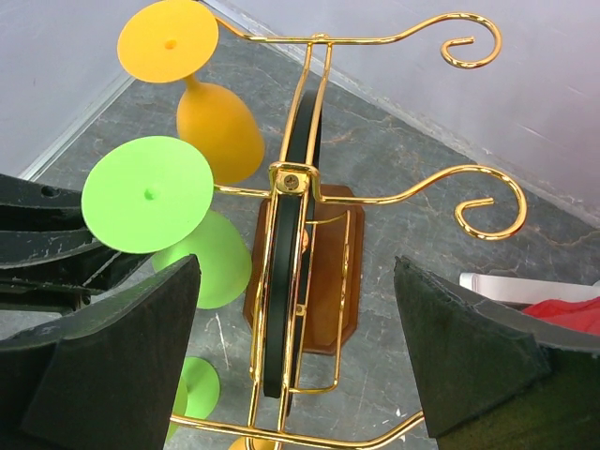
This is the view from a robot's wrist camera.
In the comparison between the point at x=444, y=244 and the point at x=519, y=96, the closer to the camera is the point at x=519, y=96.
In the comparison between the point at x=52, y=29 and the point at x=216, y=164, the closer to the camera is the point at x=216, y=164.
The point at x=221, y=405 sits 17 inches from the camera.
